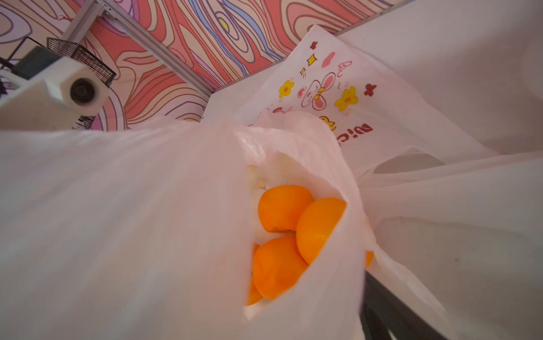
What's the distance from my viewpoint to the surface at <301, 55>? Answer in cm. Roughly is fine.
Roughly 41 centimeters
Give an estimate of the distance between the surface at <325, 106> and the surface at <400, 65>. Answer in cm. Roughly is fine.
Roughly 11 centimeters
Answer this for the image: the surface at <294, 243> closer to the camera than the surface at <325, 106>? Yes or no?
Yes
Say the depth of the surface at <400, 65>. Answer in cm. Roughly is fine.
Roughly 28 centimeters
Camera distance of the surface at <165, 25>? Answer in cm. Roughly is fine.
Roughly 56 centimeters
